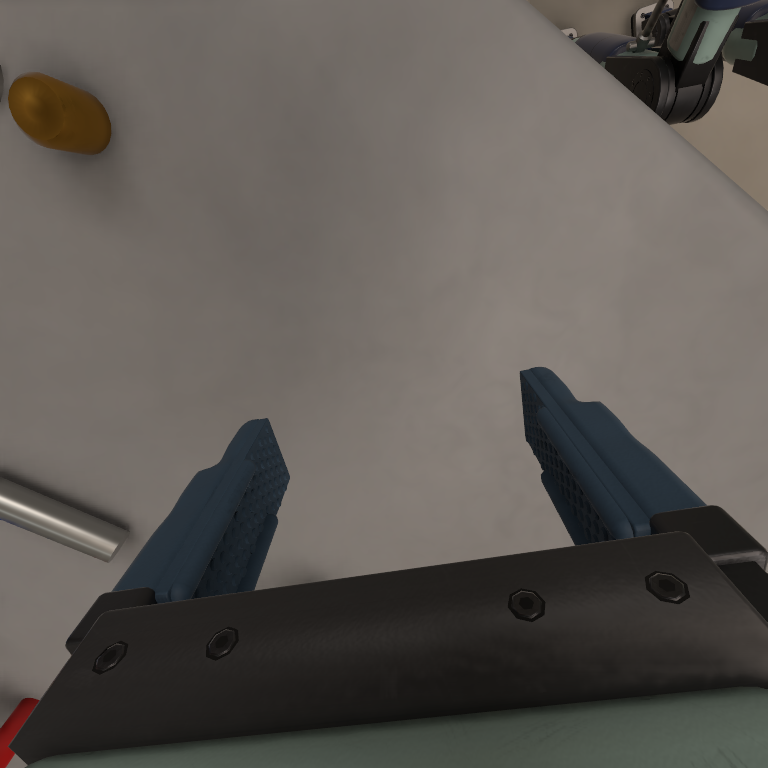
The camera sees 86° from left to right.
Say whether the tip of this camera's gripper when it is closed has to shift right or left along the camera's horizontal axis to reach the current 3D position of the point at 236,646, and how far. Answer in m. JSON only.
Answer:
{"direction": "left", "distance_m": 0.026}

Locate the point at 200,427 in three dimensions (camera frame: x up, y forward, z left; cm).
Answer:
(-3.0, 28.2, 12.6)

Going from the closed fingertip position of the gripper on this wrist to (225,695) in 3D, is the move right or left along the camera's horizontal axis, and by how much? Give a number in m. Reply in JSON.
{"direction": "left", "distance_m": 0.025}

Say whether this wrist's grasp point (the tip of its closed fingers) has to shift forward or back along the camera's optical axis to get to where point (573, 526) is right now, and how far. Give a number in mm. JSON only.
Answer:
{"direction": "back", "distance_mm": 47}

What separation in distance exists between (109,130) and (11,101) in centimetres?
3.8

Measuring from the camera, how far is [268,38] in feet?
0.652

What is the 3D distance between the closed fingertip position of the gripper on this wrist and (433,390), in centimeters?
12.2

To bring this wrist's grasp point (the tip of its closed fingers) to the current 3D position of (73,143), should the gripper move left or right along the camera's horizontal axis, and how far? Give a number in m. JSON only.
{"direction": "left", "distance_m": 0.153}

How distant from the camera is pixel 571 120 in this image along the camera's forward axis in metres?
0.212

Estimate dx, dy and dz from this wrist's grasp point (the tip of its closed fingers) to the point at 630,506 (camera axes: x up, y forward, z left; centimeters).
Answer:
(-0.7, -7.4, -4.2)

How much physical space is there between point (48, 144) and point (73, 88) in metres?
0.029

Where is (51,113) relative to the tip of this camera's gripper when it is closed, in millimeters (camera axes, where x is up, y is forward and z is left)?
(138, 33, 155)

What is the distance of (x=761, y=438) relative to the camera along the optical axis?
285mm

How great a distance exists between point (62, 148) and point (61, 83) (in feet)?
0.088

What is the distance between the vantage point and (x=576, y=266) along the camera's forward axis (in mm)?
240

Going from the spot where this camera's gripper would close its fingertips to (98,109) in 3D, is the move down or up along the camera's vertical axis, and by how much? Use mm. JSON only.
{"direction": "up", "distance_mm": 153}

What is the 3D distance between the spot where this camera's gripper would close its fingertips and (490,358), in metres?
0.131

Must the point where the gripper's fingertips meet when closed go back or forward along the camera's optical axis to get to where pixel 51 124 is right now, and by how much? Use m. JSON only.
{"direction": "forward", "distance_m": 0.034}

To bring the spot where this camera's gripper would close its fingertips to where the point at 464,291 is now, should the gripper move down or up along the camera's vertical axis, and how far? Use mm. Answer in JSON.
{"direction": "up", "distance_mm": 71}

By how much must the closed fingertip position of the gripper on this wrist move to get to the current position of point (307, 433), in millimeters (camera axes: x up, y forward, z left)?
(-18, 131, 58)
